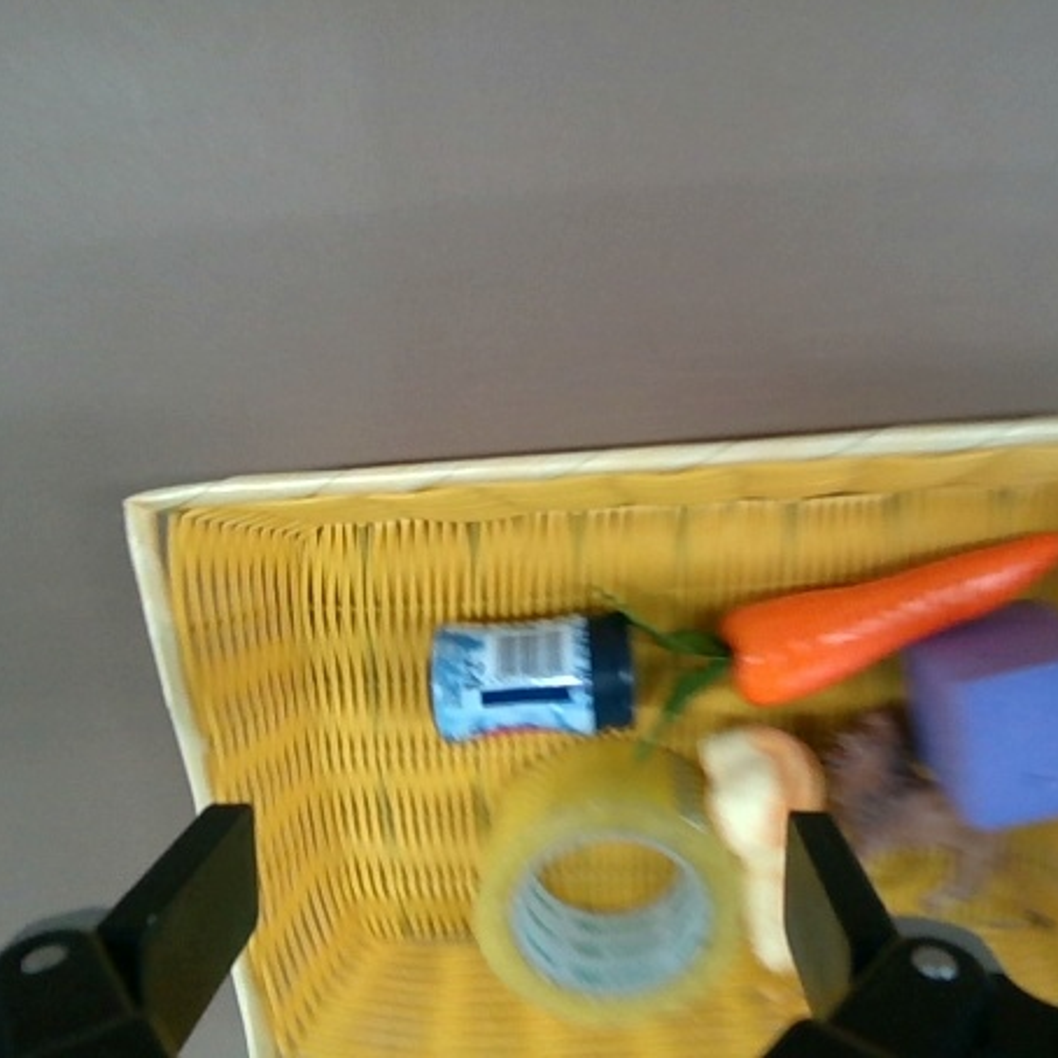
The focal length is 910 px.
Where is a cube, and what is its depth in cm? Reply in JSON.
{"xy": [1014, 690], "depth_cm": 32.5}
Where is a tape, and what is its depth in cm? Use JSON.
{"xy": [607, 907], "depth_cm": 42.4}
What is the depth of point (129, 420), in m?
0.36
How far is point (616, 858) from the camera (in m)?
0.42
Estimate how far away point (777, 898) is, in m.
0.35
